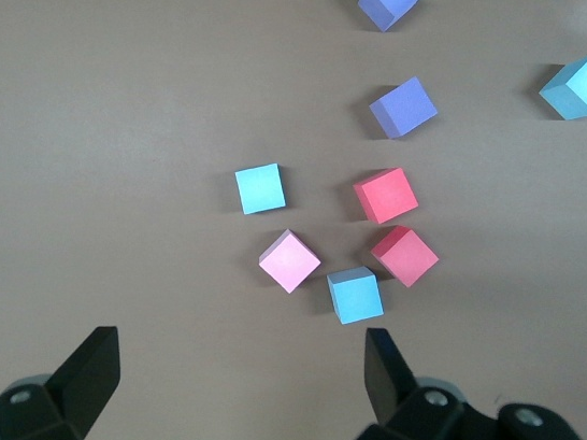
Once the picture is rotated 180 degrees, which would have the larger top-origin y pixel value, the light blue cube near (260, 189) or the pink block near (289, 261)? the light blue cube
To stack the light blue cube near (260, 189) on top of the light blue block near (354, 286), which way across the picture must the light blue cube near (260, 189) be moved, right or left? right
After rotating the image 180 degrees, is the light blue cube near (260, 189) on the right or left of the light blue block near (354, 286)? right
